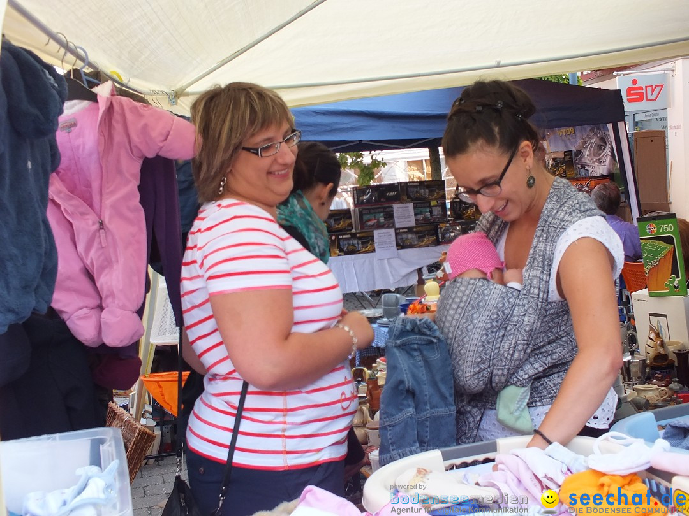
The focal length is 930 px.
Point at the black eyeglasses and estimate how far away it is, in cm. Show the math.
Position in the image: (487, 188)
Opposite edges: (464, 201), (518, 148)
Size in pixels = sqrt((518 - 464)**2 + (201 - 148)**2) = 76 px
Actual size ~ 17.2 cm
Distance = focal length * actual size / size in pixels = 930 * 17.2 / 76 = 210.5 cm
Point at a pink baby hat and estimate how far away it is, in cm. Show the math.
Position in the image: (472, 255)
Opposite edges: (445, 259), (497, 253)
Size in pixels = sqrt((497 - 445)**2 + (259 - 253)**2) = 52 px
Actual size ~ 12.0 cm
Distance = focal length * actual size / size in pixels = 930 * 12.0 / 52 = 214.6 cm
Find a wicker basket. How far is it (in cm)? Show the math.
Position in the image: (131, 437)
Opposite edges: (111, 401), (140, 466)
Size in pixels = sqrt((140 - 111)**2 + (466 - 401)**2) = 71 px
Actual size ~ 28.3 cm
Distance = focal length * actual size / size in pixels = 930 * 28.3 / 71 = 370.7 cm
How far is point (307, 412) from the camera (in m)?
2.016
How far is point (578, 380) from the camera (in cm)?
191.3
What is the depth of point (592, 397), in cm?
191.0
